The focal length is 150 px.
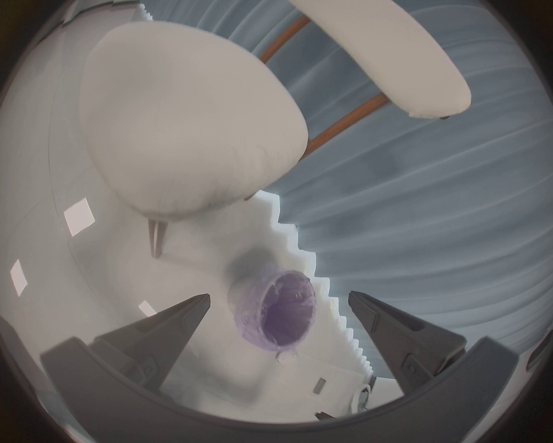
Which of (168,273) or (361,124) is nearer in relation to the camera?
(361,124)

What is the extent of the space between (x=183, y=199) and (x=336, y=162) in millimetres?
556

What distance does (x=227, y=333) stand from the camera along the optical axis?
45.6cm

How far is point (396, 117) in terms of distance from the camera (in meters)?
0.290

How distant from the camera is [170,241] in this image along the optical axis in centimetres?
42.2

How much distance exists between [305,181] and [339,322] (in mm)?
1031

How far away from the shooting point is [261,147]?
0.514ft

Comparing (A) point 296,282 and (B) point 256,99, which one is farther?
(A) point 296,282

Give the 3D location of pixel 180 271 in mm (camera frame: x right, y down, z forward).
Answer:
(-312, 162, 422)

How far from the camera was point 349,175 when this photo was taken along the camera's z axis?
48.9 centimetres

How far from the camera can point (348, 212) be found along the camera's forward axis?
23.33 inches

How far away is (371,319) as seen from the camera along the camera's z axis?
0.210 ft

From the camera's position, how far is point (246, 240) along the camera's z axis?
2.023 feet

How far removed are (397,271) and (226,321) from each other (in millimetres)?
700

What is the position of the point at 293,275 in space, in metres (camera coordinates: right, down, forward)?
(0.049, 0.153, 0.415)

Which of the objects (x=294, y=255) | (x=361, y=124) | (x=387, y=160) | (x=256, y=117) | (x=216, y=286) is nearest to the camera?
(x=256, y=117)

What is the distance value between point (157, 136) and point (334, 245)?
0.650 m

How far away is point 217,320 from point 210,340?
3.09 inches

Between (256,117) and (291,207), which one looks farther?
(291,207)

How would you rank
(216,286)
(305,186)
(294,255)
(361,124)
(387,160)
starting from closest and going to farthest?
(361,124) → (387,160) → (216,286) → (305,186) → (294,255)

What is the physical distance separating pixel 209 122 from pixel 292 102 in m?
0.225

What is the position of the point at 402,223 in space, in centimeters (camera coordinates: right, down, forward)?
(42.8, 0.5, 41.4)

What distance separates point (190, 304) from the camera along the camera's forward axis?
2.79 inches
